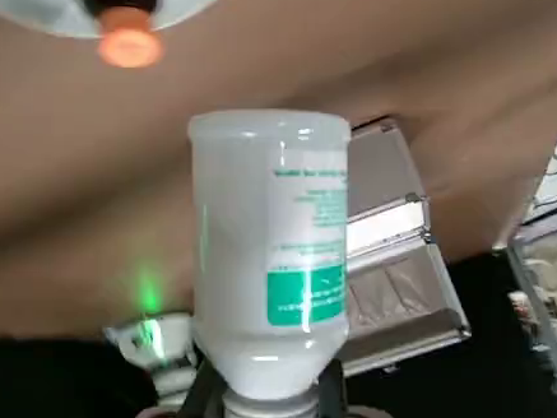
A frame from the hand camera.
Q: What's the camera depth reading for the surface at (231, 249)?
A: 4.9 inches.
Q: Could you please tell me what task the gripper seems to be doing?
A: Holding or moving a bottle
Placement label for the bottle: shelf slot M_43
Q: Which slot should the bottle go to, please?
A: Shelf slot M_43
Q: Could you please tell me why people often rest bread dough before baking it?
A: Resting lets the yeast make gas so the dough rises, and it relaxes the gluten.
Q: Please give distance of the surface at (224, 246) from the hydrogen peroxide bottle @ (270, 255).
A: My estimate is 0.5 inches.
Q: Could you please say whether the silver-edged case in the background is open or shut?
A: Open
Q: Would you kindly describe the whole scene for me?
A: A white plastic bottle with a green and white label is held upside down in front of the camera. Behind it are an open silver-edged case and a white object near a bright green light, set against a brown surface with dark areas below. A blurry orange-tipped object is at the top left, and part of a container with items in it is at the right edge.
